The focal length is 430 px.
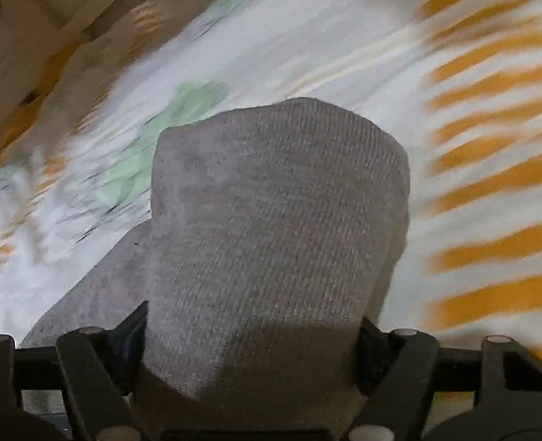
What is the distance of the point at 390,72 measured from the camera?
0.32 m

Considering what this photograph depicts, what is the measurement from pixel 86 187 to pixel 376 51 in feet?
1.56

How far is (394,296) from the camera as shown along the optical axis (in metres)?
0.18

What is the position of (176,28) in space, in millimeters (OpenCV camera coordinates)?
(-230, -476, 973)

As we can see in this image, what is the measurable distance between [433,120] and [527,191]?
0.308ft

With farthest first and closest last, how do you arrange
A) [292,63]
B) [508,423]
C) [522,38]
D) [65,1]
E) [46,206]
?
[65,1], [46,206], [292,63], [522,38], [508,423]

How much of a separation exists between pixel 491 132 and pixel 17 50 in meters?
1.53

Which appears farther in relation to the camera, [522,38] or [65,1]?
[65,1]

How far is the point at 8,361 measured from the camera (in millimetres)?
71

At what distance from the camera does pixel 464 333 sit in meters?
0.15

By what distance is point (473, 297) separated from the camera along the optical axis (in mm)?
158

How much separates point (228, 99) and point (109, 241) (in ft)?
0.70

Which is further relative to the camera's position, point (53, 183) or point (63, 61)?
point (63, 61)

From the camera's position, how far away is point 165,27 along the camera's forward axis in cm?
107.7

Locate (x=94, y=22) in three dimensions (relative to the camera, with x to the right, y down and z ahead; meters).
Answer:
(-0.621, -0.703, 1.313)

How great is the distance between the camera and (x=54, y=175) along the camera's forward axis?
0.82 m

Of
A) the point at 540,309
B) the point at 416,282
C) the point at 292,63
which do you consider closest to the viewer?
the point at 540,309

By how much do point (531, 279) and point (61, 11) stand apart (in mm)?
1678

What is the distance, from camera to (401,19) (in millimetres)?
354

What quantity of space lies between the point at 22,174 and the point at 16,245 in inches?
12.63

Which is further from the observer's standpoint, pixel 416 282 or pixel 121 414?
pixel 416 282

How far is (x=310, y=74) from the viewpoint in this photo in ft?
1.31

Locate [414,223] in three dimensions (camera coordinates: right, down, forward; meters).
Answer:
(0.070, 0.002, 0.201)
